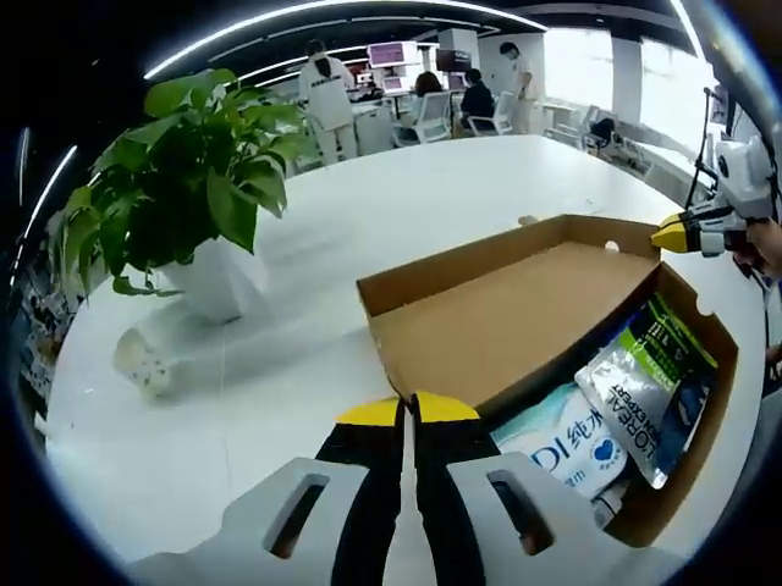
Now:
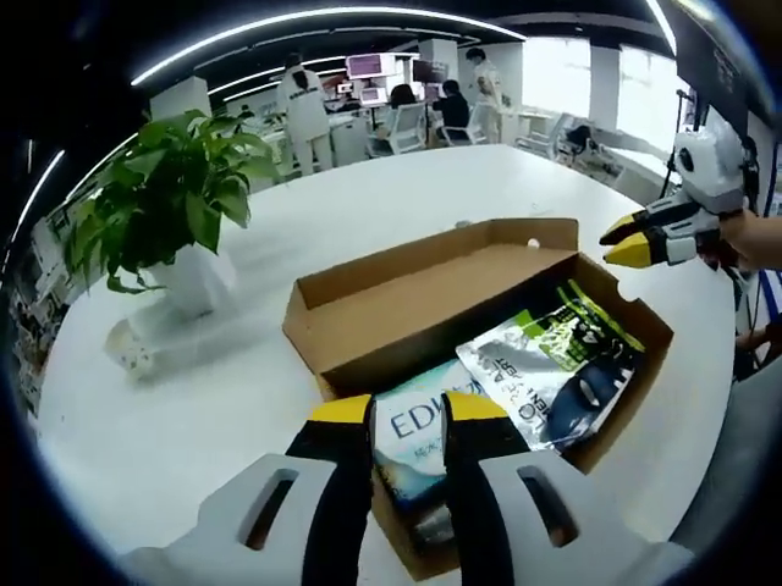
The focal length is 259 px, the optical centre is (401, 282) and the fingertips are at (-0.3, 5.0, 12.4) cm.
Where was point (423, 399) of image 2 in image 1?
[545, 442]
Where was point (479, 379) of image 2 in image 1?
[600, 409]
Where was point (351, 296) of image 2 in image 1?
[418, 302]
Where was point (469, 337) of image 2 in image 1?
[584, 361]
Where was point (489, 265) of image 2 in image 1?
[560, 267]
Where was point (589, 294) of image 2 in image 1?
[674, 309]
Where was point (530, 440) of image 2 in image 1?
[643, 468]
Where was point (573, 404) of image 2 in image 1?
[674, 428]
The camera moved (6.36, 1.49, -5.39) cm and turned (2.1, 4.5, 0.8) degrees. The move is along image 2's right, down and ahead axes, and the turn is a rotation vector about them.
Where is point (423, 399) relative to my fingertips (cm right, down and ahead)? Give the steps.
Same point in image 1: (545, 442)
Lens distortion: too large to triangulate
Depth ≈ 17.2 cm
Right of the camera ≈ 1.6 cm
Down from the camera ≈ 8.5 cm
Offset = (right, down, depth) − fingertips = (1.6, 8.5, 17.2) − (-0.3, 5.0, 12.4) = (1.9, 3.5, 4.8) cm
Between the fingers? no
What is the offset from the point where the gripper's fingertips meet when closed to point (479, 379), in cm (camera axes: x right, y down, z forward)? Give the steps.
Same point in image 1: (600, 409)
Lens distortion: too large to triangulate
Depth ≈ 17.6 cm
Right of the camera ≈ 5.8 cm
Down from the camera ≈ 7.2 cm
Offset = (right, down, depth) − fingertips = (5.8, 7.2, 17.6) − (-0.3, 5.0, 12.4) = (6.1, 2.2, 5.2) cm
Between the fingers? no
